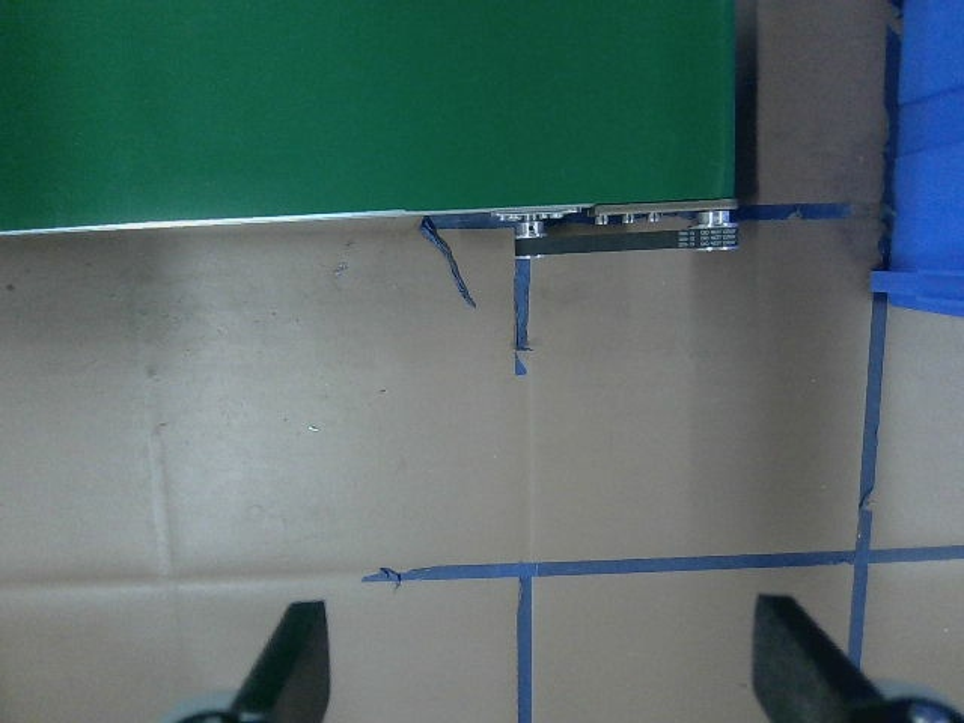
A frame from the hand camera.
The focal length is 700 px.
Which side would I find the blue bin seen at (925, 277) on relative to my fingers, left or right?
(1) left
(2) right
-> 2
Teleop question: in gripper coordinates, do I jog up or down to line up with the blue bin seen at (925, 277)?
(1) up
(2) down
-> 1
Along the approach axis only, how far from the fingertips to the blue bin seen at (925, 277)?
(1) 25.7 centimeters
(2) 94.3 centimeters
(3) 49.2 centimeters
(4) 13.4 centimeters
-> 1
